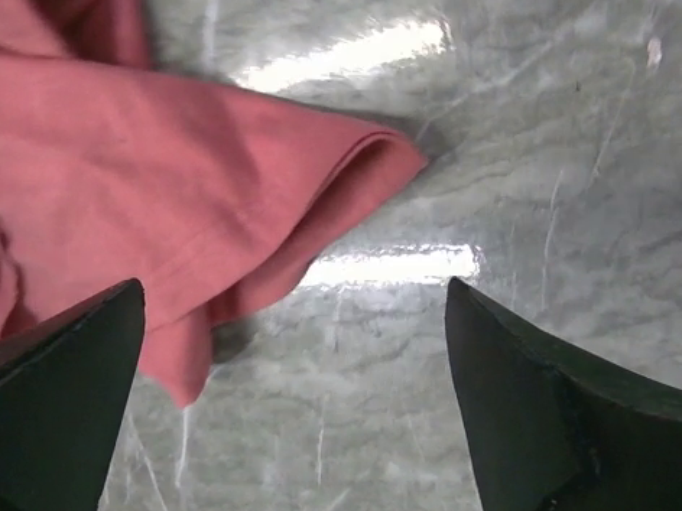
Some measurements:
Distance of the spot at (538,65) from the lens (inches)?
6.9 in
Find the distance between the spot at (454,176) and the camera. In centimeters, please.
19.8 cm
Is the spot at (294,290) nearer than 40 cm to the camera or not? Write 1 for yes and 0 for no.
1
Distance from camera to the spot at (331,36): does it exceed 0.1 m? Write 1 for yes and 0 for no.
1
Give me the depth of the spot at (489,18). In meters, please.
0.177 m
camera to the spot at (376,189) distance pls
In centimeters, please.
19.9 cm
